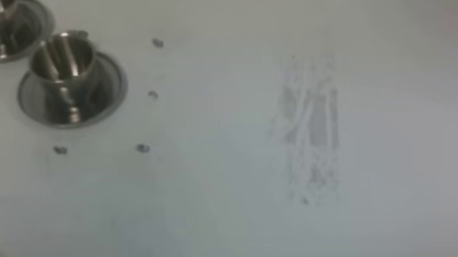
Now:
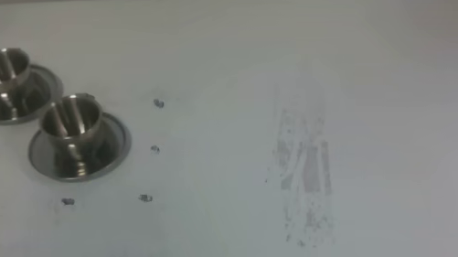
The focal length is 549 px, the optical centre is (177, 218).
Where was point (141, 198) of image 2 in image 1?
[137, 148]
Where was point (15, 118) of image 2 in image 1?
[3, 56]
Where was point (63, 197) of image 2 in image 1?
[55, 145]
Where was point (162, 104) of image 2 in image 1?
[161, 44]
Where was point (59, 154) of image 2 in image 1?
[51, 98]
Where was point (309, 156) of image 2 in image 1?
[316, 106]
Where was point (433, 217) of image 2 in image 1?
[444, 175]
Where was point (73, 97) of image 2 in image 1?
[65, 35]
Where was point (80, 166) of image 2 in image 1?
[73, 112]
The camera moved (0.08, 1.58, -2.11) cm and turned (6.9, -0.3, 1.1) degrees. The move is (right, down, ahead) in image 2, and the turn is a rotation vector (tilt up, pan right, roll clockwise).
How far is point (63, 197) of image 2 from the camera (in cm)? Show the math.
Match in image 1: (55, 145)
Lens distortion: small
With the camera's turn undone = (55, 145) rotated by (-6.9, 0.3, -1.1) degrees = (58, 214)
Parallax in y = 214 - 197 = 17 px
Pixels from centre = 214 - 218 = -4 px
Depth = (focal length * move down - pixels from centre * move ahead) / parallax = (549 * 1.58 - (-4) * (-2.11)) / 17 = (867.42 - 8.44) / 17 = 858.98 / 17 = 50.5 cm
